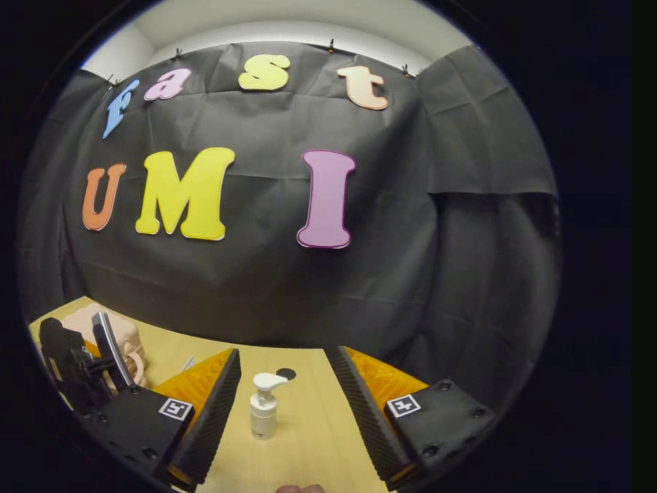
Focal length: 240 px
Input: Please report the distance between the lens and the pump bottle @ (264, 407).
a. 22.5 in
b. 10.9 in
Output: b. 10.9 in
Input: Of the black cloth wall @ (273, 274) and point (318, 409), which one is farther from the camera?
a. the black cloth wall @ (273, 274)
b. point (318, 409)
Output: a. the black cloth wall @ (273, 274)
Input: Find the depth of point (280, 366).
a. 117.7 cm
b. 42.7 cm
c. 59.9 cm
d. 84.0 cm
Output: c. 59.9 cm
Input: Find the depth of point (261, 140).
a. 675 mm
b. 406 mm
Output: a. 675 mm
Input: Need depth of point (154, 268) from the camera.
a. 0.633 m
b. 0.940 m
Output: a. 0.633 m
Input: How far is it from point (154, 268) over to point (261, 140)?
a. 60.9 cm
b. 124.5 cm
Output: a. 60.9 cm
